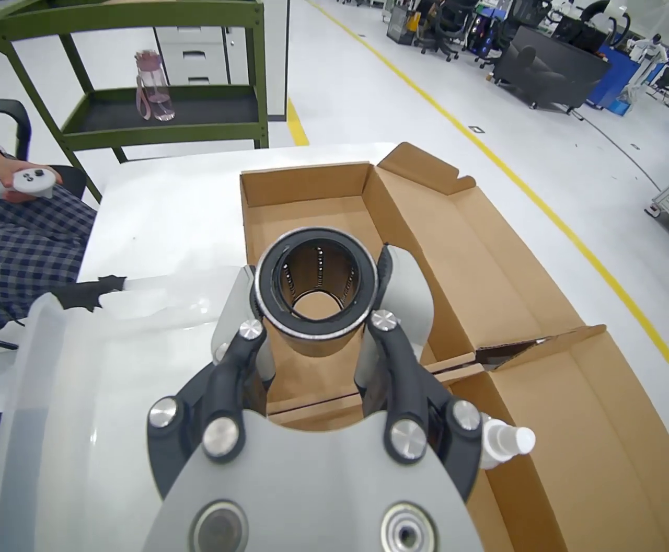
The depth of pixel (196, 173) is 46.2 cm.
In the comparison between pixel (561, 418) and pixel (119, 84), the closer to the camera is pixel (561, 418).
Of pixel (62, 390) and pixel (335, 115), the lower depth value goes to pixel (62, 390).
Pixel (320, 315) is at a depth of 32.5 cm.
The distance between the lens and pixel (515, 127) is 227.5 cm.
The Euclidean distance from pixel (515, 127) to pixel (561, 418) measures 302.0 cm.
